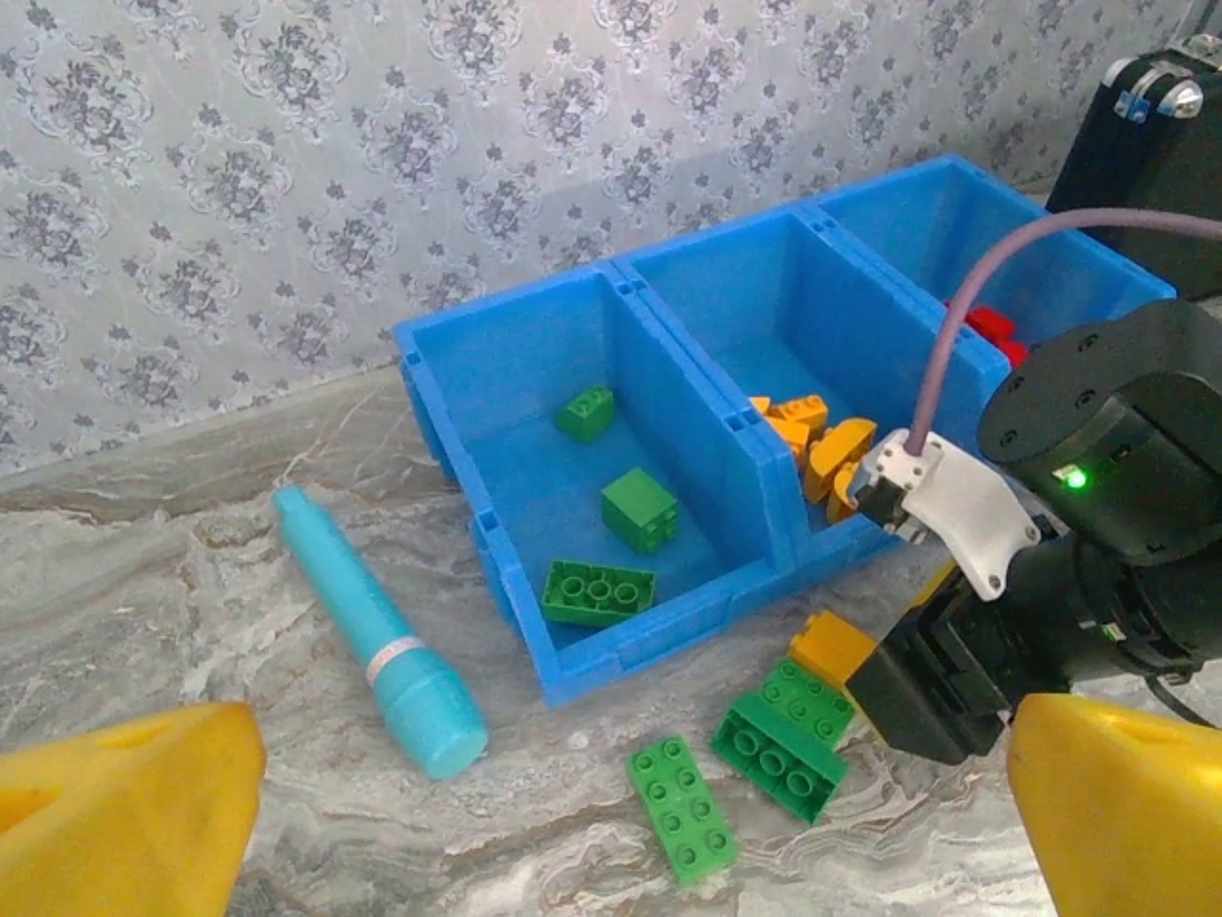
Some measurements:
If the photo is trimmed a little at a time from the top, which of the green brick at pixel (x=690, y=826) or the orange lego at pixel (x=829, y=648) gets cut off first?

the orange lego

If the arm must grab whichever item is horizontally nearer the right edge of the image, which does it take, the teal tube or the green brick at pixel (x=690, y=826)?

the green brick

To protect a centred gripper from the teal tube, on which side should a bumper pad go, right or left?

left

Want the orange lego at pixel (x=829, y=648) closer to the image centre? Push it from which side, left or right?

right

